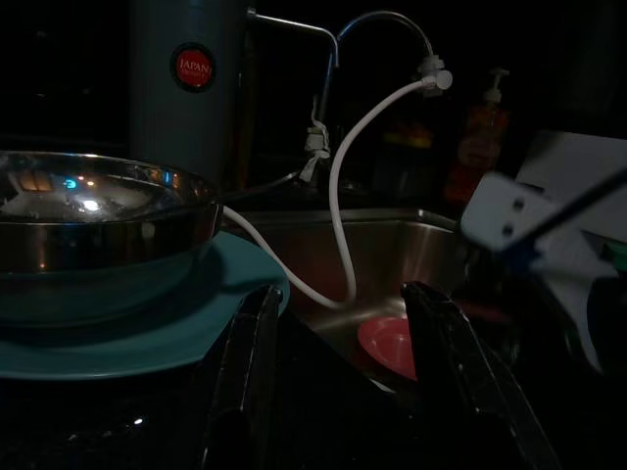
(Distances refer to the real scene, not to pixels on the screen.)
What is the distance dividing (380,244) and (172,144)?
40.1cm

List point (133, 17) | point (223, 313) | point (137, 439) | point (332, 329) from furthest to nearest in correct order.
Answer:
point (332, 329) > point (133, 17) > point (223, 313) > point (137, 439)

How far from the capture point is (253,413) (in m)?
0.070

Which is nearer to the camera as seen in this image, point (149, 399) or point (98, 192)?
point (149, 399)

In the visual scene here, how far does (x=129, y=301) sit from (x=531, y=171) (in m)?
0.854

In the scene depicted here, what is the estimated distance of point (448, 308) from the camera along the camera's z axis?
0.090 m

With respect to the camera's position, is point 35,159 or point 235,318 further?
point 35,159

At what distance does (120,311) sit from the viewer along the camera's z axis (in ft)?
0.705

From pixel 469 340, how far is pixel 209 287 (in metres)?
0.222

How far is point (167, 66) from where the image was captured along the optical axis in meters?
0.417

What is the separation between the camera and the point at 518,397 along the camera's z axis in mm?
69

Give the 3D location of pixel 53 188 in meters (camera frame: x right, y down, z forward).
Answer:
(-0.171, -0.028, 0.258)

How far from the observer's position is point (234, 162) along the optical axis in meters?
0.551

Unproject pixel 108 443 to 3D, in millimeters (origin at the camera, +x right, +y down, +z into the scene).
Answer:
(-83, 84, 158)

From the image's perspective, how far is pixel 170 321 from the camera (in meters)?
0.231

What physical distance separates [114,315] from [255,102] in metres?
0.399

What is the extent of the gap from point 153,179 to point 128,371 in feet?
0.507

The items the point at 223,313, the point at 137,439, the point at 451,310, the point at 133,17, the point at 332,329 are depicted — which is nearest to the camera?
the point at 451,310

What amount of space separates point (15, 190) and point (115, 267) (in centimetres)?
11.2

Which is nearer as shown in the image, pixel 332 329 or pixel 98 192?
pixel 98 192

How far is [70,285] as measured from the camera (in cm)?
18.5

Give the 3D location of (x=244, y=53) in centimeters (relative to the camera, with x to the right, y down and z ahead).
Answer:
(-8.8, -21.3, 47.5)

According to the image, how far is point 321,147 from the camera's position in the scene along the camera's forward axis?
63.1cm
